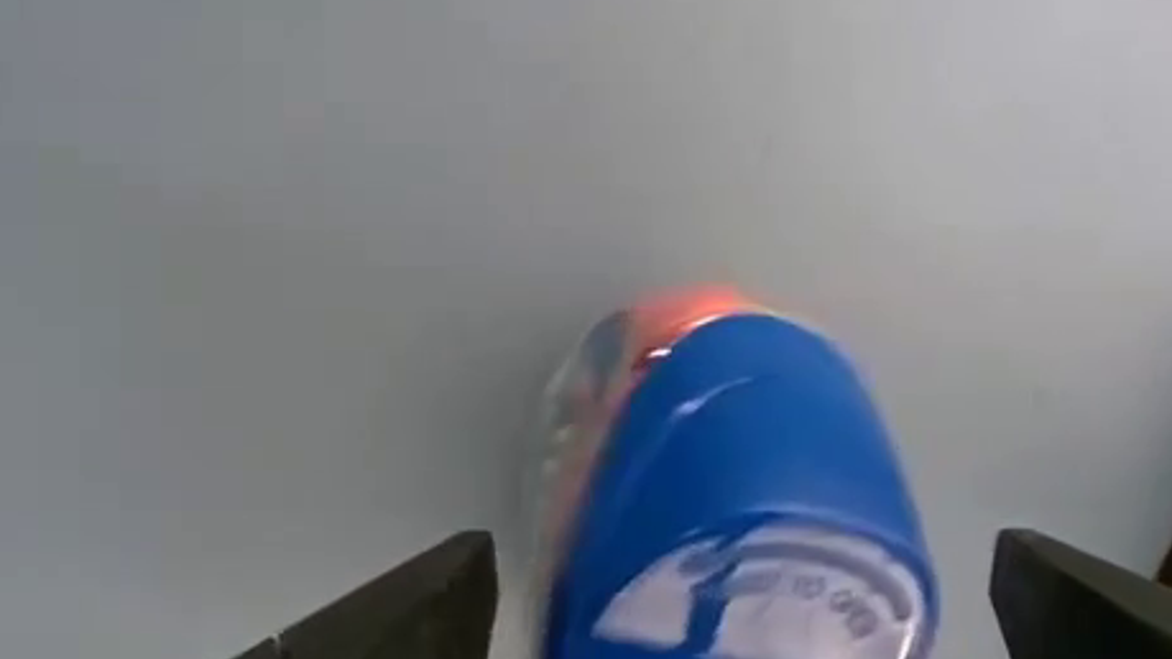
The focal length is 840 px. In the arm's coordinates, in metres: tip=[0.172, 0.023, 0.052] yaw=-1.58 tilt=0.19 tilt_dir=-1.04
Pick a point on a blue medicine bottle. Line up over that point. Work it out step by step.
Blue medicine bottle: at (731, 593)
Going straight down, the gripper lands at: (768, 580)
Gap right in the image ≈ -0.010 m
Gap up in the image ≈ 0.009 m
Image right, in the arm's axes = (cos(yaw), sin(yaw)) = (cos(-1.58), sin(-1.58)) = (-0.009, -1.000)
Image up, in the arm's axes = (-sin(yaw), cos(yaw)) = (1.000, -0.009)
Move = gap right · image right + gap up · image up = -0.010 · (-0.009, -1.000) + 0.009 · (1.000, -0.009) = (0.009, 0.010) m
Goal = tip + move = (0.172, 0.023) + (0.009, 0.010) = (0.181, 0.033) m
Length of the move = √(0.009² + 0.010²) = 0.013 m
Lined up to begin with (within 0.02 m)? 0.013 < 0.02, so yes
